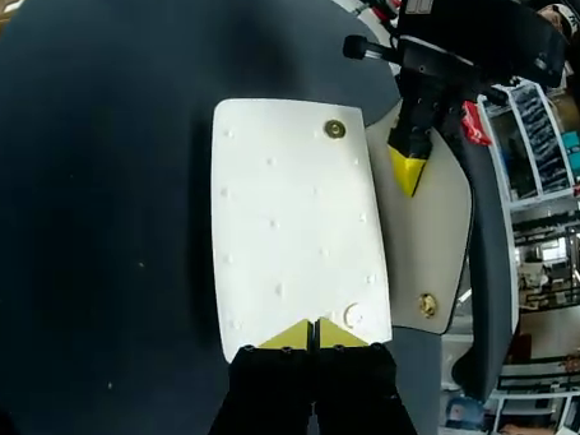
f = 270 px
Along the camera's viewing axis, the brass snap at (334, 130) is 8.6 inches out.
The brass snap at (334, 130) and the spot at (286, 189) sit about 2.7 inches from each other.
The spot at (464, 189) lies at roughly 5.7 inches from the camera.
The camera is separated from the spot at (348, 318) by 7.2 inches.
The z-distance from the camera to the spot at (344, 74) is 15.9 inches.
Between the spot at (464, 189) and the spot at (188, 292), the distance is 8.5 inches.
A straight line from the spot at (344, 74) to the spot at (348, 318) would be 15.2 inches long.
